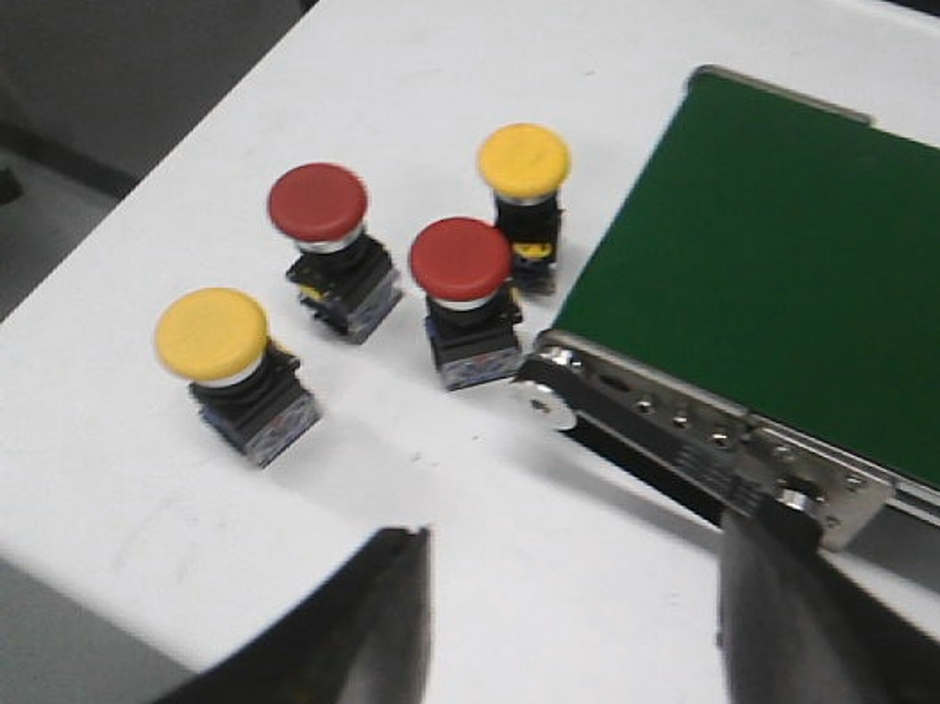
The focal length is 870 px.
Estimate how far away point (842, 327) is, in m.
0.318
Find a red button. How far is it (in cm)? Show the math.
Pixel: (318, 201)
Edge pixels: (268, 202), (367, 202)
Size in the image = 367 - 268 = 99 px
Actual size ≈ 3.7 cm
Distance = focal length · actual size / size in the image = 870 · 3.7 / 99 = 32.5 cm
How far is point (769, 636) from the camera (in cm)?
10.5
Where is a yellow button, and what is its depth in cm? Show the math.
Pixel: (211, 335)
Edge pixels: (156, 335), (267, 335)
Size in the image = 267 - 156 = 111 px
Actual size ≈ 3.7 cm
Distance = focal length · actual size / size in the image = 870 · 3.7 / 111 = 29.0 cm
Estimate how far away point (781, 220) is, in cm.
34.3
